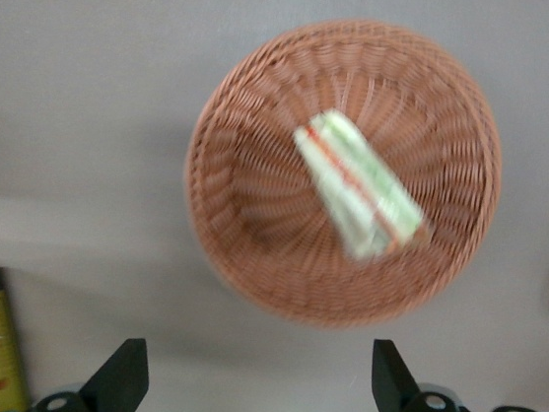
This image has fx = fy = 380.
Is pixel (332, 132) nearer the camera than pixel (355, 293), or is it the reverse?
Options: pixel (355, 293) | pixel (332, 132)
pixel (332, 132)
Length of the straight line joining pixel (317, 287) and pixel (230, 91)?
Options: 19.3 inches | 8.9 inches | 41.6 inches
8.9 inches
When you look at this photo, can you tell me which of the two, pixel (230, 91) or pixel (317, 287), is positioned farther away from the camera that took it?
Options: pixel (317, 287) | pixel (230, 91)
pixel (317, 287)
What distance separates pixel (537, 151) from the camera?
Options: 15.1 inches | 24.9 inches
15.1 inches
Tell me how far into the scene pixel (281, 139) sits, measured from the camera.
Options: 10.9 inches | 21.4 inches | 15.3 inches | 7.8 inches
15.3 inches
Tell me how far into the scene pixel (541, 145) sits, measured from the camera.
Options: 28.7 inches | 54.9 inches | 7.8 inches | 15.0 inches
15.0 inches
